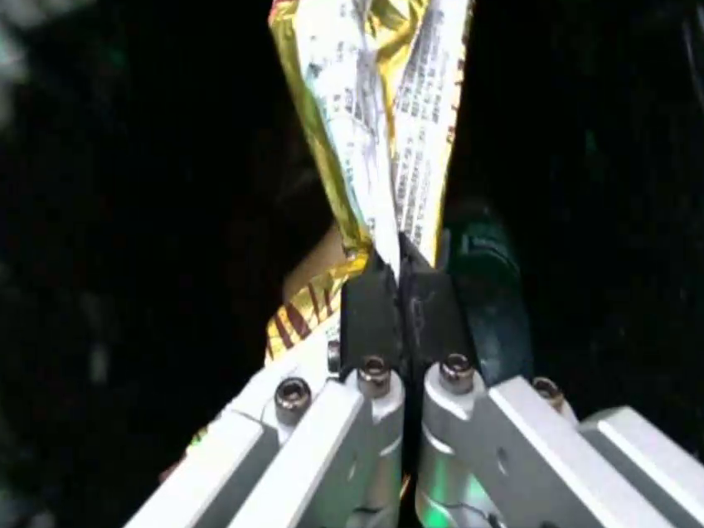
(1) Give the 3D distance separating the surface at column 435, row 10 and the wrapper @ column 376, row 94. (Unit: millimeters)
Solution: 38 mm
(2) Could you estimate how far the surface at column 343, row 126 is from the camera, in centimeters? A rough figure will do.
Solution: 13 cm
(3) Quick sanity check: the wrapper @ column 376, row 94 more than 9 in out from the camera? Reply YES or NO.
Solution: NO
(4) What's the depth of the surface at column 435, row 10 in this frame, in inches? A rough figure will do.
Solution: 6 in
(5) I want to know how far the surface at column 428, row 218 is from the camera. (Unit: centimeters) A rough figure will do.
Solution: 15 cm
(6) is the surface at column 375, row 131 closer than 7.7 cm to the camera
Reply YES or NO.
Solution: NO
